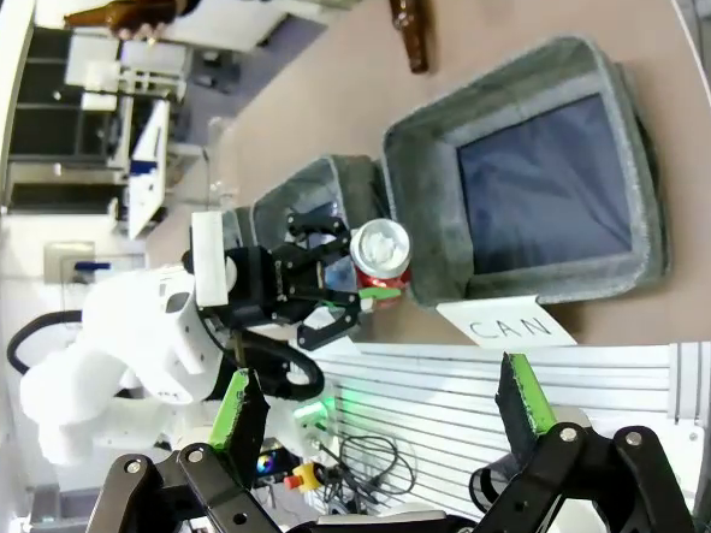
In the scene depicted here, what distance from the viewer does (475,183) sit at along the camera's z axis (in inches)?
20.21

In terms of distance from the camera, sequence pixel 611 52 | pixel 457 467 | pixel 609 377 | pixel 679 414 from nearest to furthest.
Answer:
pixel 611 52, pixel 679 414, pixel 609 377, pixel 457 467

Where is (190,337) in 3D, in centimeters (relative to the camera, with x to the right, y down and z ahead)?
(-14.8, 6.3, 37.1)

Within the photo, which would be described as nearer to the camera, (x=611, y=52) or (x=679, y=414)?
(x=611, y=52)

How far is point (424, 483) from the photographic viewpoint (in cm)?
80.0

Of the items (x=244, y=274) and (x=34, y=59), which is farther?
(x=34, y=59)

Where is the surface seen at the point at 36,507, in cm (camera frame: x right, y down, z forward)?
(-363.8, 270.5, 344.7)

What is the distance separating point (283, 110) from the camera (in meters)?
0.924

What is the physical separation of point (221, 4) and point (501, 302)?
113.16 inches

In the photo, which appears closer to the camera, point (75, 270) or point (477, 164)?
point (477, 164)

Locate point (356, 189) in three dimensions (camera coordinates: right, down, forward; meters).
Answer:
(0.001, -0.108, 0.606)

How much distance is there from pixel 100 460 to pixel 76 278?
2.405m

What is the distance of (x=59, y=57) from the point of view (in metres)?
4.311

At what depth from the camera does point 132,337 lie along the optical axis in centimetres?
40.7

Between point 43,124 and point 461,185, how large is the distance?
6093 millimetres

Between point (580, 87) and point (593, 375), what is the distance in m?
0.379

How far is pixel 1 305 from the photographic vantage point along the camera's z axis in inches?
170.47

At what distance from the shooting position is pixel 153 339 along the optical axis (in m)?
0.397

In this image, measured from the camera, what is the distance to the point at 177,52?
4281 mm

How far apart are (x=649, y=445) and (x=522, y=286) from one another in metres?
0.395

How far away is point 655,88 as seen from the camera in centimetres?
33.0

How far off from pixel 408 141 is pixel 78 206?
609.7 centimetres

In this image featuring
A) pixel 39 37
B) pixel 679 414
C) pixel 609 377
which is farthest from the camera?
pixel 39 37
